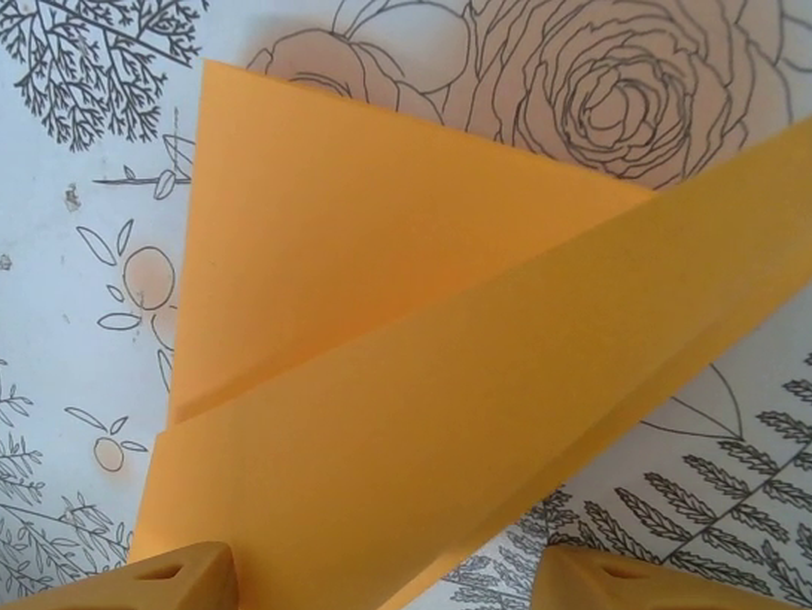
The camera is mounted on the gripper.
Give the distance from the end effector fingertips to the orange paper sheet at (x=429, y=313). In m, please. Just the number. 0.043
